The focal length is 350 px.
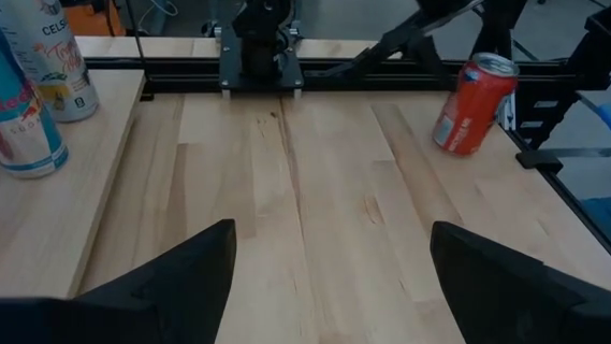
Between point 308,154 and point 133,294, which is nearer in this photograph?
point 133,294

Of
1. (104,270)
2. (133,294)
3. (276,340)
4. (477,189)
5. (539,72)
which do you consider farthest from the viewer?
(539,72)

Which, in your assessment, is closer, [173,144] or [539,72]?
[173,144]

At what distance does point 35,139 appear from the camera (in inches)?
12.19

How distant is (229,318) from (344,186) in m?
0.196

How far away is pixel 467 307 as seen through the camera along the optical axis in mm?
87

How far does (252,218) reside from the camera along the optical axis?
0.369 m

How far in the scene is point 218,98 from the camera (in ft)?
1.718

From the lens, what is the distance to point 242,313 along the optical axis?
296mm

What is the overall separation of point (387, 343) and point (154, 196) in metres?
0.278

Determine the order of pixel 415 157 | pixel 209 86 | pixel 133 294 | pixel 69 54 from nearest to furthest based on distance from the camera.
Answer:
1. pixel 133 294
2. pixel 69 54
3. pixel 415 157
4. pixel 209 86

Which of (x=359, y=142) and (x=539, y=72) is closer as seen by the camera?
(x=359, y=142)

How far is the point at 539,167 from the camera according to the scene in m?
0.463

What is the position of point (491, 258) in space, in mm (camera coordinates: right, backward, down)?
(43, -78, 20)

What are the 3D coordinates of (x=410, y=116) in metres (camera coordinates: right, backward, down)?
(0.161, -0.528, -0.084)

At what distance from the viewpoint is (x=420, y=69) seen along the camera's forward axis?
0.602m

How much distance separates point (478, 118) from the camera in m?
0.421

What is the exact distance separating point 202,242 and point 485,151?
1.603ft

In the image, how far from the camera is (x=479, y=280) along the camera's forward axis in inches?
3.22

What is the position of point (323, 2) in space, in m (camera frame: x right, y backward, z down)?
(0.165, -3.125, -1.510)

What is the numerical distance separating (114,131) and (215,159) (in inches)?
4.45

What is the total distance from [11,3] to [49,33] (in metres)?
0.033

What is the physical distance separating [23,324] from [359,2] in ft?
11.707
